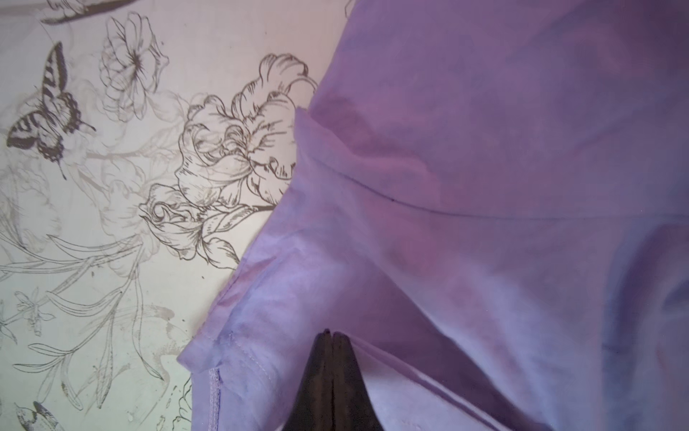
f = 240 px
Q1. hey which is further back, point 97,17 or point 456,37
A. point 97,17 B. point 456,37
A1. A

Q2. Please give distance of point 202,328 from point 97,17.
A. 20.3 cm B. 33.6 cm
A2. A

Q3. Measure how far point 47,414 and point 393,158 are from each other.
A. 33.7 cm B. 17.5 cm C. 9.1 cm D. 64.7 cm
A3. A

